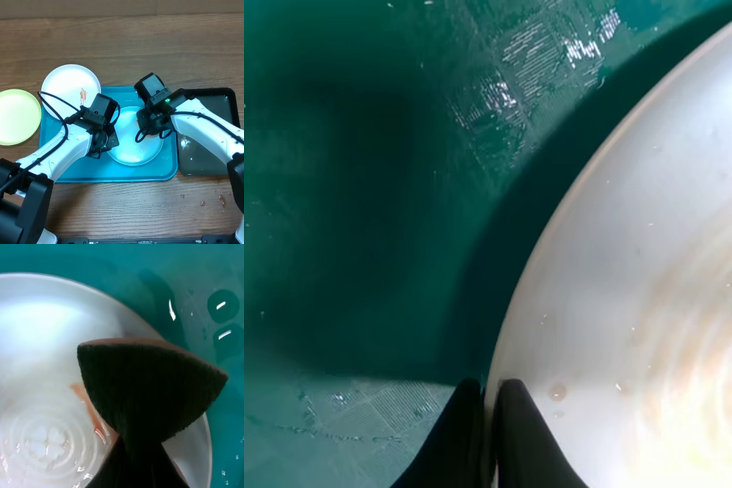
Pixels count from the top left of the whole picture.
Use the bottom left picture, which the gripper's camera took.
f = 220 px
**Please tell me whether the dark sponge at (x=149, y=390) or the surface at (x=86, y=327) is farther from the camera.**
the surface at (x=86, y=327)

**Quick sanity check: the turquoise tray floor at (x=228, y=308) more than 7 cm out from the camera?**
yep

**Quick one: the surface at (x=104, y=327) or the surface at (x=7, y=449), which is farther out from the camera?**
the surface at (x=7, y=449)

**From where this photo was taken, how far away is the surface at (x=57, y=475)? Answer in cm.**
around 14.0 cm

**From this vantage point, how far off is the surface at (x=158, y=313)? Answer in cm.**
around 11.9 cm

**Quick one: depth of the surface at (x=90, y=334)? Answer in cm.**
around 12.2 cm

